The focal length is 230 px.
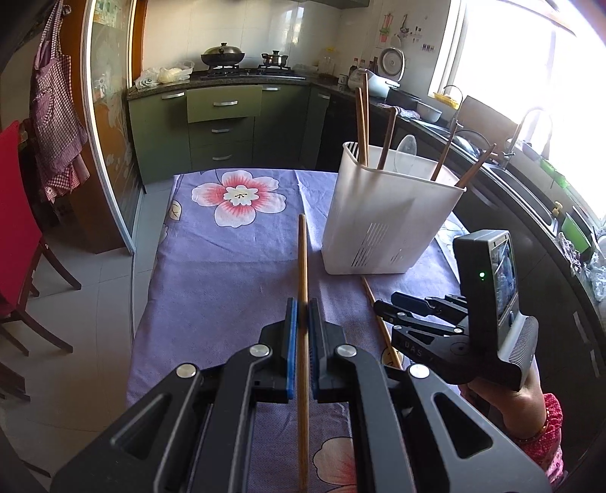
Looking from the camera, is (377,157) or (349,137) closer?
(377,157)

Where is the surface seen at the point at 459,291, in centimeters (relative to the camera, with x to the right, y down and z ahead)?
(25.5, 6.9, 30.9)

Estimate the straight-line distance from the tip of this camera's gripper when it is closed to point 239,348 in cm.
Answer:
12.5

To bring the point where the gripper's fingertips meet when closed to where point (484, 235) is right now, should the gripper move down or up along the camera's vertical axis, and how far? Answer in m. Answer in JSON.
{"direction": "up", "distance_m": 0.044}

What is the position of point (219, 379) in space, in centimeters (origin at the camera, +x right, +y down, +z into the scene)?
(-2.8, 4.5, 6.7)

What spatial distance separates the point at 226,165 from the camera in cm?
160.7

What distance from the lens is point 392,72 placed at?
114.7cm

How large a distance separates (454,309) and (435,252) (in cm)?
19.6

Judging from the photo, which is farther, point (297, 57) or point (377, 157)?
point (297, 57)

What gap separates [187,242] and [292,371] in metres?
0.280

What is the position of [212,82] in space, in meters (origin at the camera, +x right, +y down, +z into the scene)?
(-0.542, -1.019, 1.084)

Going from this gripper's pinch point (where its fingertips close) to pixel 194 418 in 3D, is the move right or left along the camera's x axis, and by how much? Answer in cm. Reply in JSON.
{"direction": "left", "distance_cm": 3.2}

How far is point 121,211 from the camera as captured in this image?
0.960 m

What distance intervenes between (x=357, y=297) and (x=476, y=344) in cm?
16.8

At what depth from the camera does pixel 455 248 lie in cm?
13.3

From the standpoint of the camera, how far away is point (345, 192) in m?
0.218

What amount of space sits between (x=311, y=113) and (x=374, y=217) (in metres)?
1.556

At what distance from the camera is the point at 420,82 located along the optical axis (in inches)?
44.35

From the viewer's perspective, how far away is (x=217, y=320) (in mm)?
233

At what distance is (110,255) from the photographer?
1043 mm

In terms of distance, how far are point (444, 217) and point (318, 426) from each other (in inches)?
10.16

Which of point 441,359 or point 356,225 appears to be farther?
point 356,225

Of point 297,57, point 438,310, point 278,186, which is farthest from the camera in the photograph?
point 297,57

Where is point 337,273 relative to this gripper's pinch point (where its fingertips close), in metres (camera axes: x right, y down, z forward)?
(0.047, -0.003, 0.165)

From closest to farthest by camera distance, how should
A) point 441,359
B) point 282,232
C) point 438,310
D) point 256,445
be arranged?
point 441,359 < point 256,445 < point 438,310 < point 282,232

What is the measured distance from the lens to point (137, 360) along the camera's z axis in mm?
179

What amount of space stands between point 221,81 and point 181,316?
1.454m
